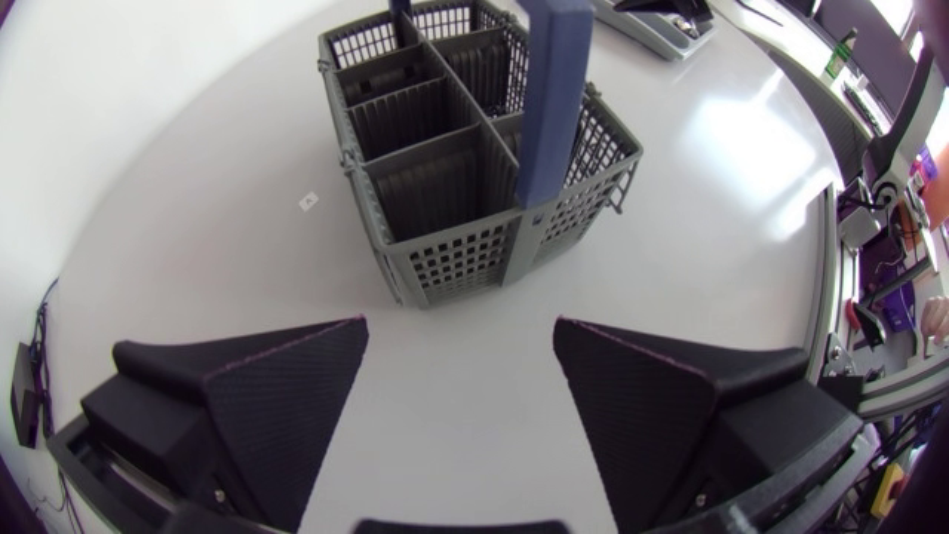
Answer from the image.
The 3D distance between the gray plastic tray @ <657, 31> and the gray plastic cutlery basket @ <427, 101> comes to 49.0 cm.
